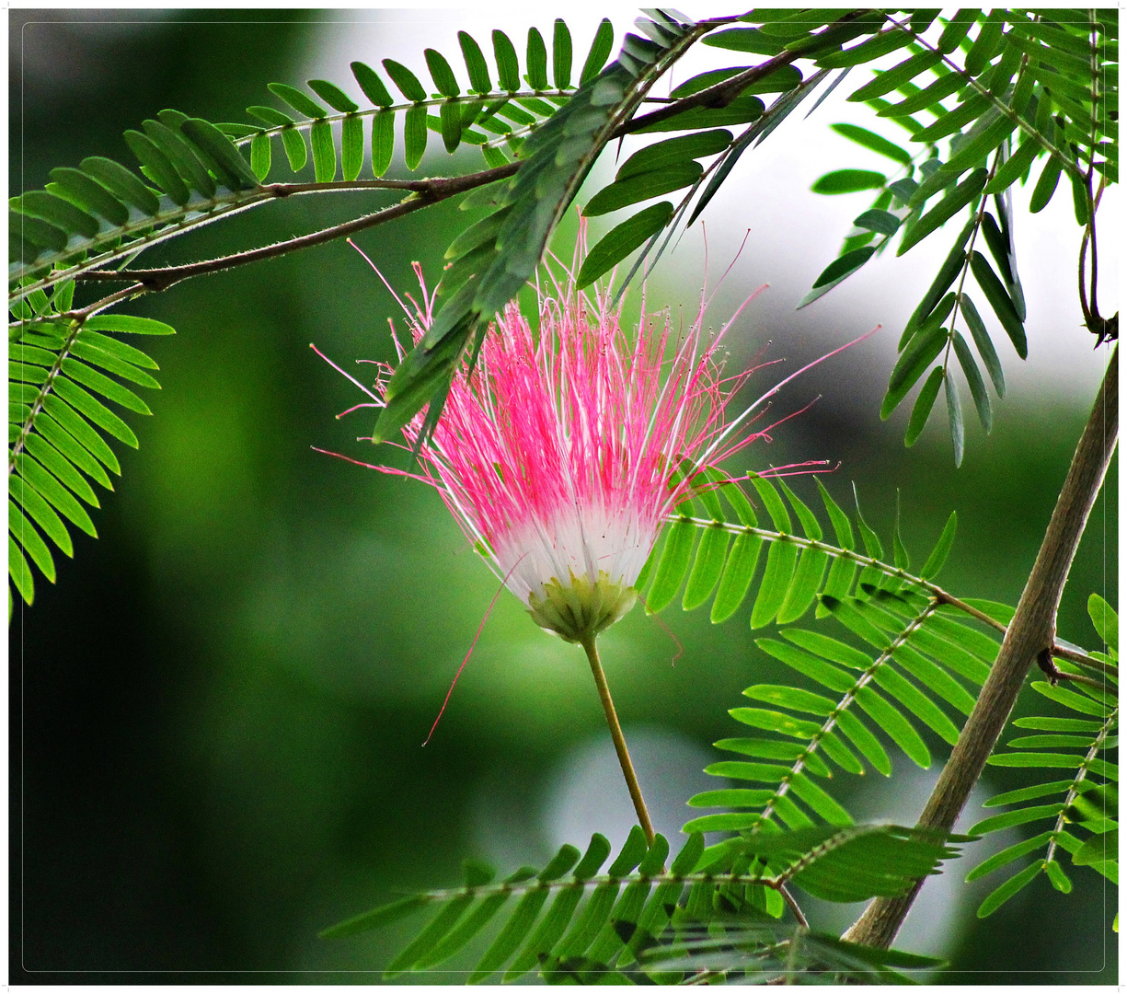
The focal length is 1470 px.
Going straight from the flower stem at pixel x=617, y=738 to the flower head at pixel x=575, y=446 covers 4.3cm.
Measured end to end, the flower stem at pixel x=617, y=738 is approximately 2.7cm.
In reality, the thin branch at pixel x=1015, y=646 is 0.5cm wide.
